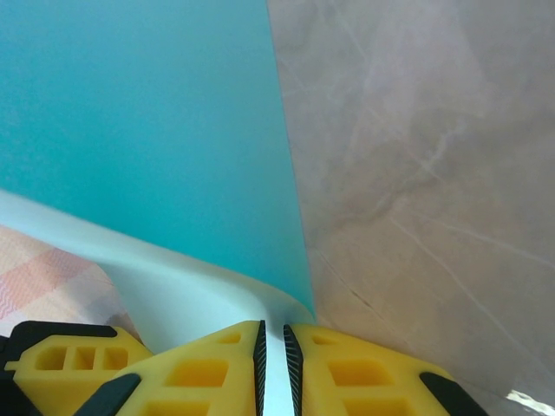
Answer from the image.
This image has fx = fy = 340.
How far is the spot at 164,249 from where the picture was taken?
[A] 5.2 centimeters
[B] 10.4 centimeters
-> [B] 10.4 centimeters
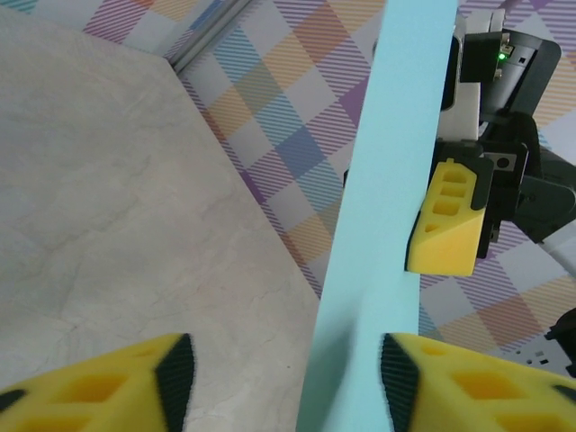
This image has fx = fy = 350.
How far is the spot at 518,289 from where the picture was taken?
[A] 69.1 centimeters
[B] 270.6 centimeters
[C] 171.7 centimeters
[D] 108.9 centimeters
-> [A] 69.1 centimeters
